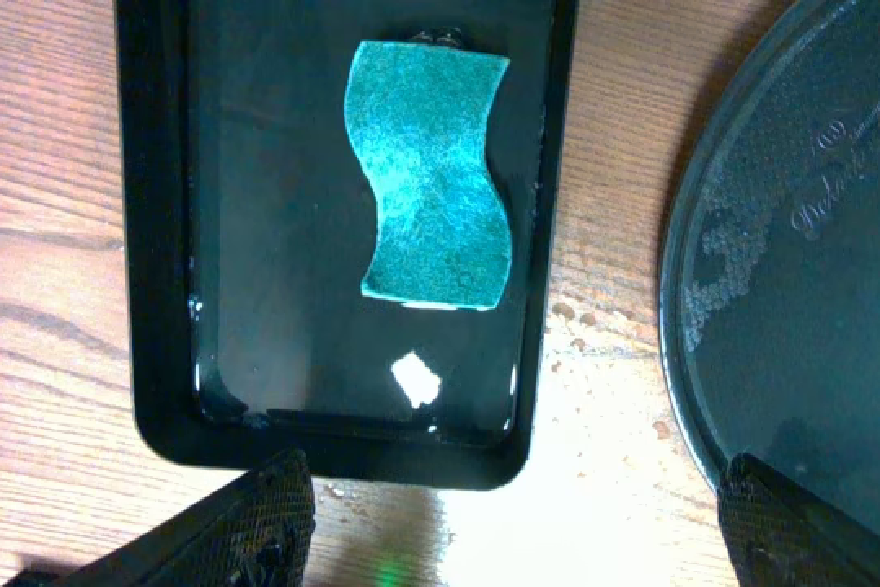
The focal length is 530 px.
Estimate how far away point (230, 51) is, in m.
0.25
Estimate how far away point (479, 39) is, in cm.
25.0
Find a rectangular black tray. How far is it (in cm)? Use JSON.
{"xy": [264, 348], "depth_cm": 27.8}
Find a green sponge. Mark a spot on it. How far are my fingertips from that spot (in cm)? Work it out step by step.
Where the fingertips would meet: at (512, 481), depth ~ 9.5 cm
Green sponge: at (421, 87), depth ~ 22.6 cm
Forward = object depth - fingertip depth = 22.6 - 9.5 = 13.1 cm
Right of the fingertips ~ -4.0 cm
Down from the fingertips ~ -12.2 cm
Straight-line distance = sqrt(forward**2 + right**2 + down**2) = sqrt(13.1**2 + (-4.0)**2 + (-12.2)**2) = 18.3 cm
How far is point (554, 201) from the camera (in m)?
0.23
